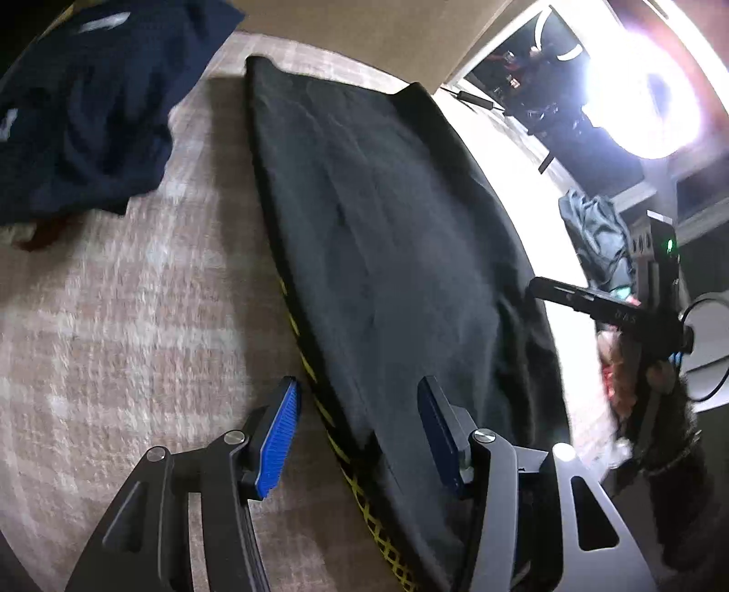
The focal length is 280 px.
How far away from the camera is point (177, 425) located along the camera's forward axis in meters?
0.10

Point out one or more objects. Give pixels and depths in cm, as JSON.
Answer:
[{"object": "black garment", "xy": [387, 254], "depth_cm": 17.6}]

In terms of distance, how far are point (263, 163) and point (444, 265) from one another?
13.9 centimetres

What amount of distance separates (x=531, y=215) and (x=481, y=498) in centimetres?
39.0

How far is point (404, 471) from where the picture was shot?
132 millimetres

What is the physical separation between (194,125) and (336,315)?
0.17m

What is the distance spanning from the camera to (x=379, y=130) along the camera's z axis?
0.22m

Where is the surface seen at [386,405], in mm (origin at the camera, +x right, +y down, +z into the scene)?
(13, 52, 141)

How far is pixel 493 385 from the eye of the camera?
183mm

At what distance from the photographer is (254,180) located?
0.497 feet

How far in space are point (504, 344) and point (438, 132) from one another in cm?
20.9

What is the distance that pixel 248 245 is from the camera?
13.9cm

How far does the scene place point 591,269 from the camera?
39.1cm

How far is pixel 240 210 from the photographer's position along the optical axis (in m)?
0.14

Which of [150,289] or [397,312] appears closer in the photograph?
[150,289]

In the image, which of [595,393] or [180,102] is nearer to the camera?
[180,102]

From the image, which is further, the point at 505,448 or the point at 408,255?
the point at 408,255

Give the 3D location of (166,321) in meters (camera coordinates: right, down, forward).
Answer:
(-0.092, 0.007, 0.109)
